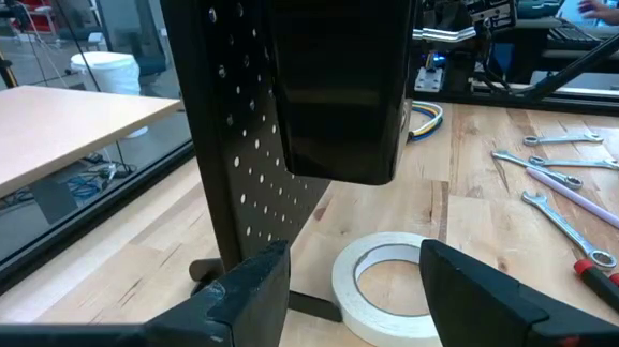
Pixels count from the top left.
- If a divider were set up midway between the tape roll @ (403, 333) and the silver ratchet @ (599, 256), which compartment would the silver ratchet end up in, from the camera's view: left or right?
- right
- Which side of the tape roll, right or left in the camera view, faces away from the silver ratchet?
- left
